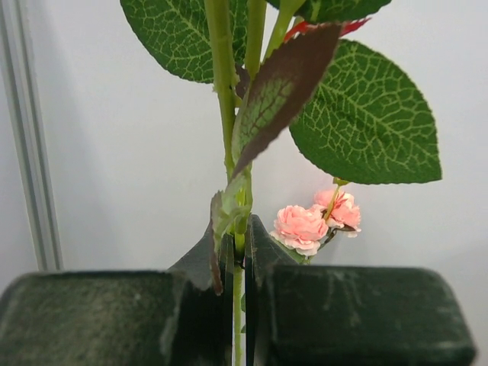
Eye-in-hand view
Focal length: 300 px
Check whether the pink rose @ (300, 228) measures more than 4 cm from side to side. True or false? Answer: true
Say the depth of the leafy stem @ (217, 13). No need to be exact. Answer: roughly 8 cm
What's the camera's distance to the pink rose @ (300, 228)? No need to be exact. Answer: roughly 37 cm
